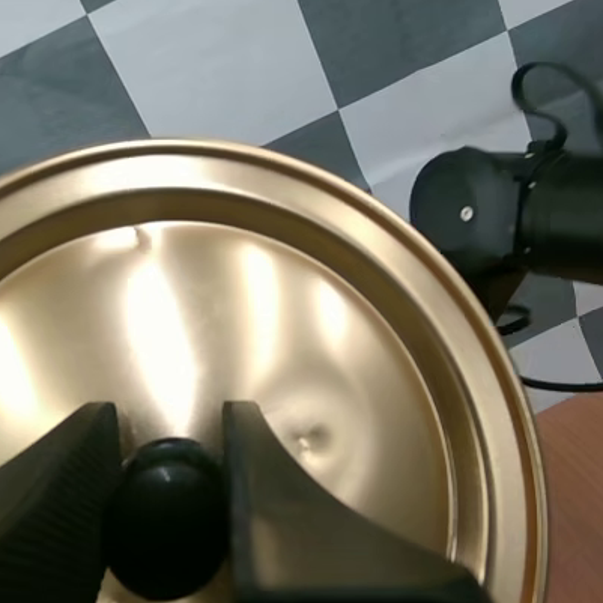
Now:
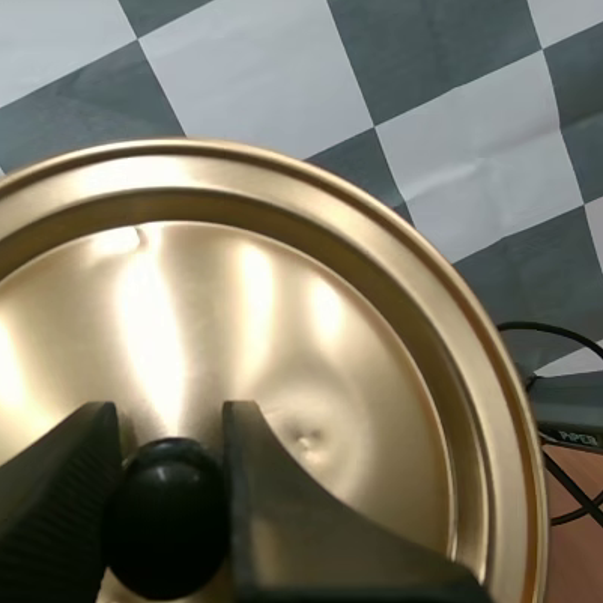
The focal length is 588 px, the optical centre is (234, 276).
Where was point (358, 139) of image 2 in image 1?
[322, 122]
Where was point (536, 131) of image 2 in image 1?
[500, 114]
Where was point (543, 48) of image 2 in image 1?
[508, 30]
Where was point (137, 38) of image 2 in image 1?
[87, 13]
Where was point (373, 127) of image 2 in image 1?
[337, 110]
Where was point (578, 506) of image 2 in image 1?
hidden
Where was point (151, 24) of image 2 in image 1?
out of view
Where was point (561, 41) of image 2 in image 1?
[526, 22]
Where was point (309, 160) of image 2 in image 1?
[270, 144]
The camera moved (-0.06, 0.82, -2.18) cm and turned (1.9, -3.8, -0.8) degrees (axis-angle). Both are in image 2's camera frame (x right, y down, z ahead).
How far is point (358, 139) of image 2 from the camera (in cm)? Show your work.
In image 1: (322, 122)
Lens distortion: small
Without the rotation = (322, 122) rotated by (-1.9, 3.8, 0.8) degrees = (363, 142)
Disparity in x = 363 - 358 = 5 px, too small to triangulate
Estimated depth ≈ 53.9 cm
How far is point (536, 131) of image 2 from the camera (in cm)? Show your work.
In image 1: (500, 114)
Lens distortion: small
Without the rotation = (500, 114) rotated by (-1.9, 3.8, 0.8) degrees = (548, 134)
Disparity in x = 548 - 536 = 12 px
Pixels from centre = 548 - 234 = 314 px
Depth = (focal length * move right - pixels from centre * move ahead) / disparity = (588 * (-0.06) - 314 * (-2.18)) / 12 = (-35.28 - (-684.52)) / 12 = 649.24 / 12 = 54.1 cm
